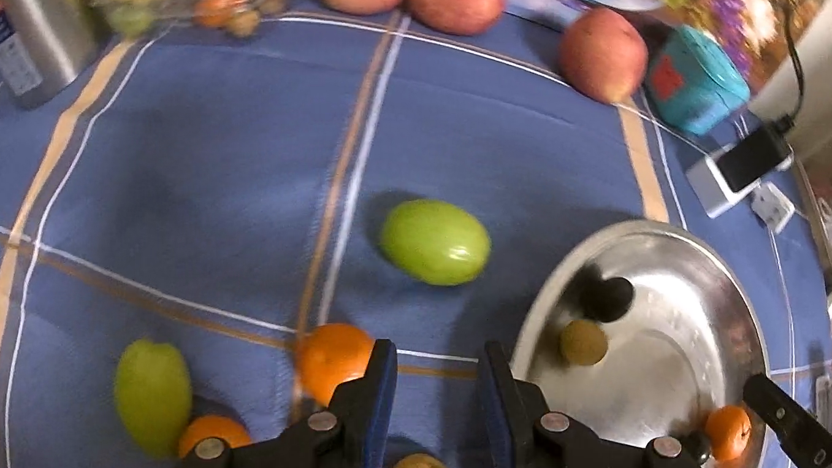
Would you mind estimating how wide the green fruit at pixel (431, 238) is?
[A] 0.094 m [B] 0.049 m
[B] 0.049 m
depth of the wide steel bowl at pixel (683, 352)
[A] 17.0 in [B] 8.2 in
[B] 8.2 in
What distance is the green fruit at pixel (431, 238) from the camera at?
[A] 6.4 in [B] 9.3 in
[A] 6.4 in
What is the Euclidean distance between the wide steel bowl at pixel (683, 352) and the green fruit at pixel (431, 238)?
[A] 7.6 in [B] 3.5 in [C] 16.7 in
[A] 7.6 in
